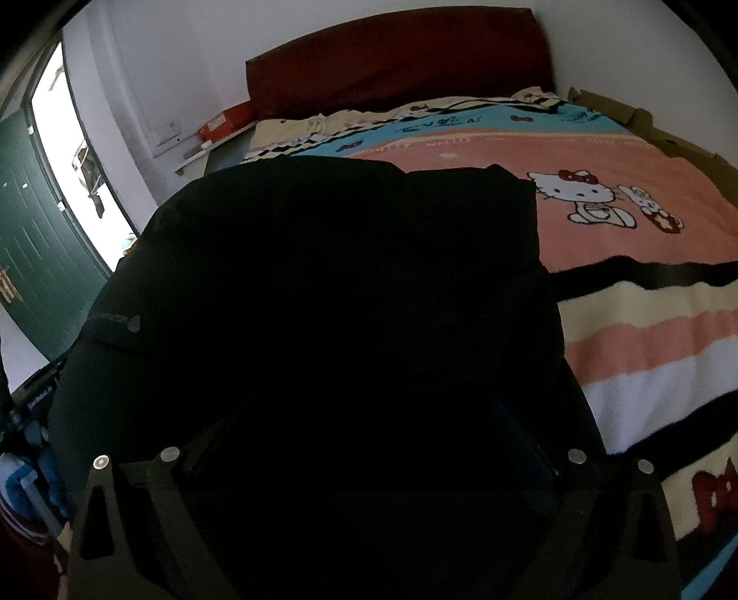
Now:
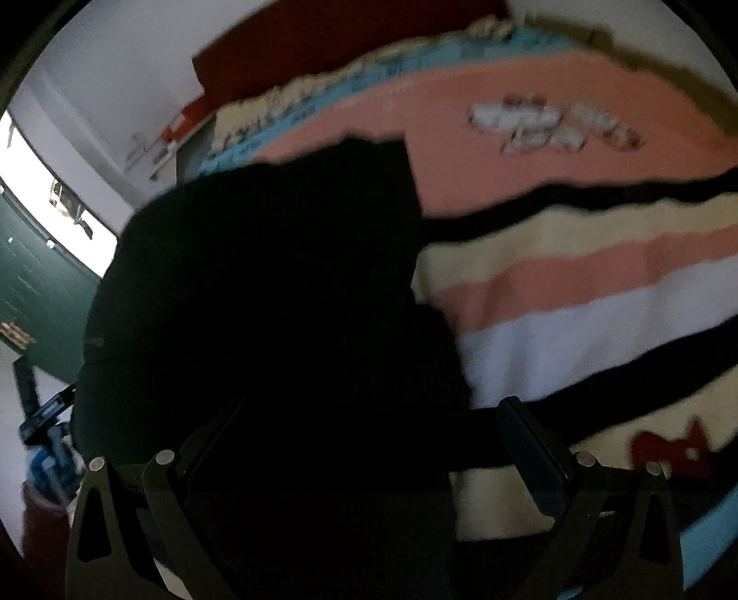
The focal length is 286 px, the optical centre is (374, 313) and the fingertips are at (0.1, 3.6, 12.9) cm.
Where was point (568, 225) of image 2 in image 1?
[637, 298]
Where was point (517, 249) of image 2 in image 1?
[600, 316]
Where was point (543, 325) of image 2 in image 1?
[625, 386]
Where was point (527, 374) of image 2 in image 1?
[615, 430]
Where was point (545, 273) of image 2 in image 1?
[624, 340]
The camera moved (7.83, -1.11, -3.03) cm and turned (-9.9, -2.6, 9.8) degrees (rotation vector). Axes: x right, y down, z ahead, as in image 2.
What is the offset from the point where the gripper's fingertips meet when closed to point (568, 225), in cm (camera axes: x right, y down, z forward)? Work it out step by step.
Same point in image 1: (637, 298)
Lens distortion: too large to triangulate
Estimated depth ≈ 19.0 cm
Right of the camera ≈ 16.2 cm
Down from the camera ≈ -7.4 cm
Offset = (right, down, depth) − fingertips = (16.2, -7.4, 19.0) − (0.1, 3.6, 12.9) = (16.1, -11.0, 6.1) cm
Would the fingertips close on that exact spot? no
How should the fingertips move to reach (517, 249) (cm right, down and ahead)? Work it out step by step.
Same point in image 1: (600, 316)
Lens distortion: too large to triangulate
Estimated depth ≈ 20.0 cm
Right of the camera ≈ 11.2 cm
Down from the camera ≈ -5.0 cm
Offset = (right, down, depth) − fingertips = (11.2, -5.0, 20.0) − (0.1, 3.6, 12.9) = (11.1, -8.6, 7.1) cm
Would the fingertips close on that exact spot? no
